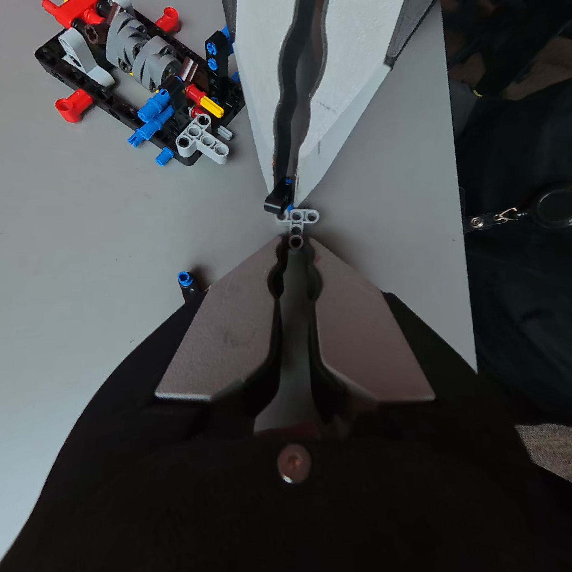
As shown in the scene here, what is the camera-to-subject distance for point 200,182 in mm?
151

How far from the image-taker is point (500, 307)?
23.0 cm

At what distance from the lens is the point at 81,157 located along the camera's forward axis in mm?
142

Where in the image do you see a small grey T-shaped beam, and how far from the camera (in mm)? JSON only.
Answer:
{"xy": [297, 218], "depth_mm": 149}

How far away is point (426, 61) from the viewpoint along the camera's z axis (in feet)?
0.62

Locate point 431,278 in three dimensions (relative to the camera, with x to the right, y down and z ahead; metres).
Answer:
(0.088, -0.005, 0.166)

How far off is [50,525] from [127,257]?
0.11m

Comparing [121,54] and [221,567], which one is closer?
[221,567]

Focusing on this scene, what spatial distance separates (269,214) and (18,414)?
0.14m

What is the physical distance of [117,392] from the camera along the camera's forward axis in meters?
0.07

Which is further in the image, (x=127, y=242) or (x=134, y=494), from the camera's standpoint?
(x=127, y=242)

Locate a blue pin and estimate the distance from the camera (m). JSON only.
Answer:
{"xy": [186, 280], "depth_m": 0.130}

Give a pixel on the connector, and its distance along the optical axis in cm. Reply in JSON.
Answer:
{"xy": [278, 200], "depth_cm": 12.3}

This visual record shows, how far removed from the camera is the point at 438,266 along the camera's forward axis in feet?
0.55

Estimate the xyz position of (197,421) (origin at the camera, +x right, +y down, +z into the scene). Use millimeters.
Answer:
(-19, 28, 64)

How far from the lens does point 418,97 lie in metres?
0.18

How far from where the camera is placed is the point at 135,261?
0.461 feet

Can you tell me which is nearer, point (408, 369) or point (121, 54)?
point (408, 369)

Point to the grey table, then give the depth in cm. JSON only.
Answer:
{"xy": [69, 257], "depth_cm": 13.6}

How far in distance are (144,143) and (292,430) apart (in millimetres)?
165

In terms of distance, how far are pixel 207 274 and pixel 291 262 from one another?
4.4 cm
